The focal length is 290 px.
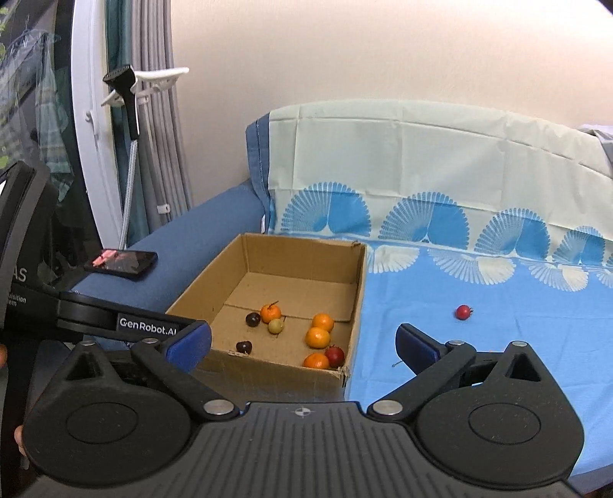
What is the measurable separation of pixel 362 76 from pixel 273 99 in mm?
334

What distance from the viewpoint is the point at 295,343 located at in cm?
49.1

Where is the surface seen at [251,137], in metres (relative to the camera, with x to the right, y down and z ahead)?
(-0.167, -0.378, 0.844)

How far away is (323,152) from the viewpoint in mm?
803

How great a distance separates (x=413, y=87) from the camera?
2.521 ft

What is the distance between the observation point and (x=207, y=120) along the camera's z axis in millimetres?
1052

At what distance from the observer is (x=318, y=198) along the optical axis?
84.0 centimetres

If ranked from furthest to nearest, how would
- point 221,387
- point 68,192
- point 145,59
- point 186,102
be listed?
point 68,192
point 186,102
point 145,59
point 221,387

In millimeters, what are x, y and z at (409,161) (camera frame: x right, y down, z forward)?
(296, -268, 739)

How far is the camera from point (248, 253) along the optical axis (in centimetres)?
67.1

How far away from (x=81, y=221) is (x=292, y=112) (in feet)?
4.182

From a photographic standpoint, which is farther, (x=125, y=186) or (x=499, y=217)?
(x=125, y=186)

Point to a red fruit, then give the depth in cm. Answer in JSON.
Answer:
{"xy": [463, 311], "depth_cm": 53.3}

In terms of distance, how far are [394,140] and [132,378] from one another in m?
0.816

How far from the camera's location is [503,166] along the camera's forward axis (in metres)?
0.655

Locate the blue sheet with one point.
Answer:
[498,345]

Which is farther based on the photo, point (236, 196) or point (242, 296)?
point (236, 196)

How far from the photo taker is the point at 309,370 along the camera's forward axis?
1.031 feet

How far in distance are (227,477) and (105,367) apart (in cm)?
5.4
